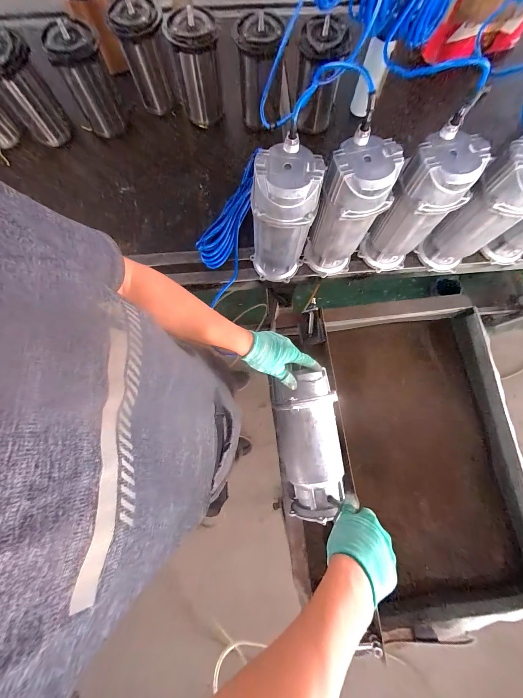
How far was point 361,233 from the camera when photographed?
58.1 cm

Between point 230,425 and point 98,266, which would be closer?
point 98,266

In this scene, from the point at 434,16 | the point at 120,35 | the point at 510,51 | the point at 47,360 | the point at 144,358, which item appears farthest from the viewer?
the point at 510,51

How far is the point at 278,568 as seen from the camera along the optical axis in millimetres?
1289

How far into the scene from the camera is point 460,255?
26.39 inches

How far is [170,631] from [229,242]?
1.650 metres

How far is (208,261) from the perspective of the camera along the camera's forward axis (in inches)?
28.39

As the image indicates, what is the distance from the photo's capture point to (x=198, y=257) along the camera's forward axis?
74.5 cm

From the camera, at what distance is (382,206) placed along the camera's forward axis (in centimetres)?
50.8

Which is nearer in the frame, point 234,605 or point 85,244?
point 85,244

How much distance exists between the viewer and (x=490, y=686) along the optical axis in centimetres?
137.8

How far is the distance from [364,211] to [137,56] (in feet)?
2.646

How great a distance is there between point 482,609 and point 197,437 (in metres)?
0.810

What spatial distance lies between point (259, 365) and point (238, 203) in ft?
1.658

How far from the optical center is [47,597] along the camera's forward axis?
0.533ft

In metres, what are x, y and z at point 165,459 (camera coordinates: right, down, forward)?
(-0.103, 0.118, 0.283)

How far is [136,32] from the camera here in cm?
69.2

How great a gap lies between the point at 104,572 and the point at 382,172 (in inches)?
24.63

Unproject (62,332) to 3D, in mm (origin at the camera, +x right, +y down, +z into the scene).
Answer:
(-151, -12, 201)

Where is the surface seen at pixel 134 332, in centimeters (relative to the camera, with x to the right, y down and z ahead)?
(-12.8, -1.6, 26.7)

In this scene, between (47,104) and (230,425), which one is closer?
(230,425)

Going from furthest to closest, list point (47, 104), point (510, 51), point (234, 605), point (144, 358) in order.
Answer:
1. point (234, 605)
2. point (510, 51)
3. point (47, 104)
4. point (144, 358)

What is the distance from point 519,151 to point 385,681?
212.0 centimetres
